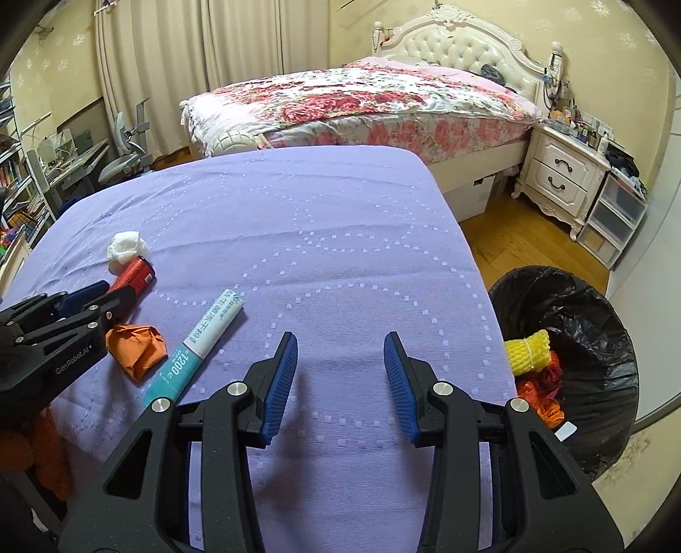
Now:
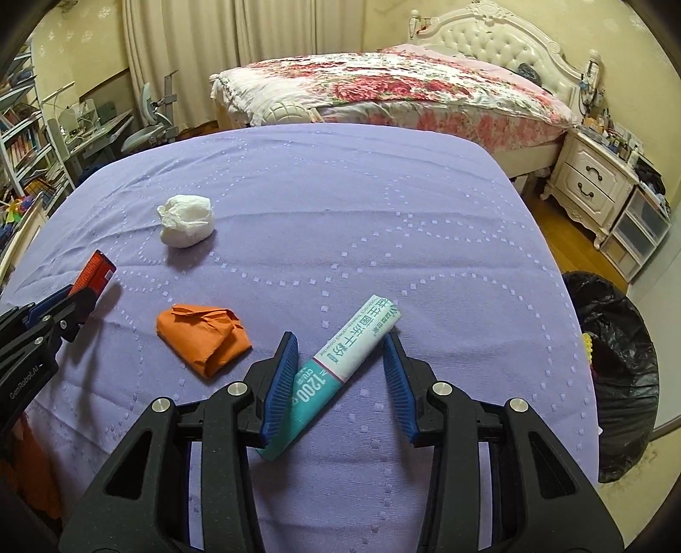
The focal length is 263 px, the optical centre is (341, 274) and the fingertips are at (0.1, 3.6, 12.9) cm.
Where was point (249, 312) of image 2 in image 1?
[169, 328]
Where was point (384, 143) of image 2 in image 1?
[309, 164]
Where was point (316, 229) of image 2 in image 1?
[228, 254]
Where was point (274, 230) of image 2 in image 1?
[195, 258]
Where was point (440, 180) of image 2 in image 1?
[352, 193]
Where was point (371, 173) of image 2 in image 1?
[287, 196]
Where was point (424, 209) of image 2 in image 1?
[328, 224]
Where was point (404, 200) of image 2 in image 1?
[310, 218]
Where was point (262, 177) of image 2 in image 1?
[195, 210]
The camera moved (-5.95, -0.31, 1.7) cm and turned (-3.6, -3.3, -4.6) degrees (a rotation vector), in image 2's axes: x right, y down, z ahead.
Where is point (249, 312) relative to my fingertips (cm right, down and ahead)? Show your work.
Same point in image 1: (169, 328)
Lens distortion: too large to triangulate
Depth by eye ≈ 13.9 cm
Right of the camera ≈ -5.1 cm
Down from the camera ≈ 2.1 cm
Offset = (right, down, depth) − fingertips = (-5.1, 2.1, 13.9) − (0.1, 3.6, 12.9) = (-5.2, -1.5, 1.0) cm
If I closed now, would that point be between the fingertips? no
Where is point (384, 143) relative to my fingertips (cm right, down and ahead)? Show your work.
Same point in image 1: (309, 164)
Lens distortion: too large to triangulate
Depth by eye ≈ 27.2 cm
Right of the camera ≈ 5.0 cm
Down from the camera ≈ -15.0 cm
Offset = (right, down, depth) − fingertips = (5.0, -15.0, 27.2) − (0.1, 3.6, 12.9) = (4.9, -18.6, 14.3) cm
If I closed now, would that point be between the fingertips? no
